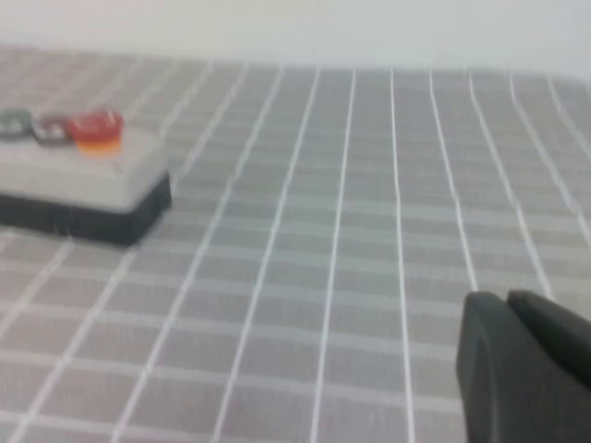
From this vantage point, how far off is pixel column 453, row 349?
328 mm
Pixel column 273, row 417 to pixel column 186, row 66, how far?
561 mm
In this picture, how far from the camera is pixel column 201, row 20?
745 mm
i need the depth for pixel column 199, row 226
430 mm
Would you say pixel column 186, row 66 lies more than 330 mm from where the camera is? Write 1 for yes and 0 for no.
1
